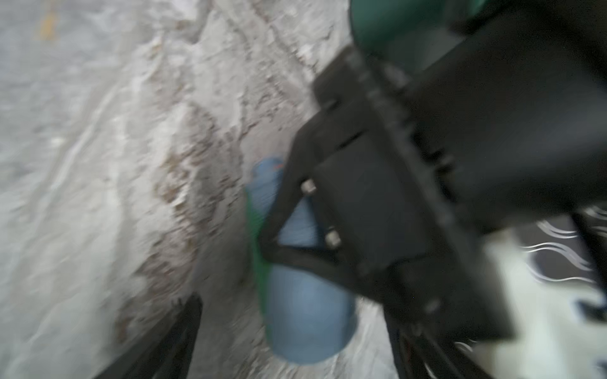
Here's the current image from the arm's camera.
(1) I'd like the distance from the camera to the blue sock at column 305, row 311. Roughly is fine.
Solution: about 11 centimetres
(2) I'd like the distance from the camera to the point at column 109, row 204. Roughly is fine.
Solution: about 9 centimetres
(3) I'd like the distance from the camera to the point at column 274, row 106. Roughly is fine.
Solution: about 14 centimetres
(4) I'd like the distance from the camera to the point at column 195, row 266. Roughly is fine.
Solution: about 12 centimetres
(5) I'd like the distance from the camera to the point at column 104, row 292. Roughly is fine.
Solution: about 10 centimetres
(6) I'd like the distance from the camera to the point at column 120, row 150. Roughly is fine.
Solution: about 9 centimetres
